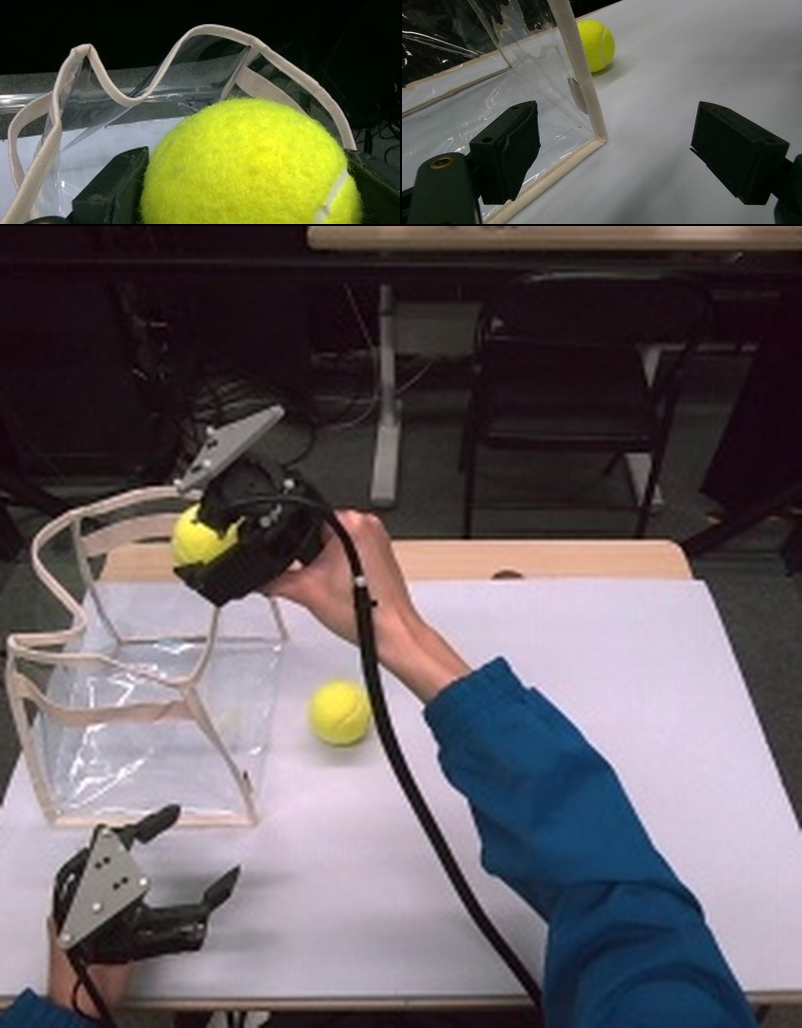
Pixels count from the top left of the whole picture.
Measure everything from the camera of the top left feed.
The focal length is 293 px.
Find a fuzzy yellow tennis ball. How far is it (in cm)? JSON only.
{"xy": [251, 207], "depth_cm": 6.6}
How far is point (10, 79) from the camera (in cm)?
124.1
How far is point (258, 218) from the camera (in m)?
0.066
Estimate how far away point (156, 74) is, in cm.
24.8
